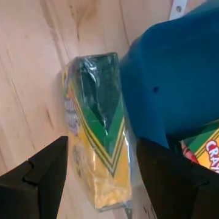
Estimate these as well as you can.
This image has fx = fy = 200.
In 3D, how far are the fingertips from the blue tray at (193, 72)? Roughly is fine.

~16 cm.

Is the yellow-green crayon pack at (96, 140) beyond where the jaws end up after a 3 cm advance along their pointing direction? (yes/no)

No.

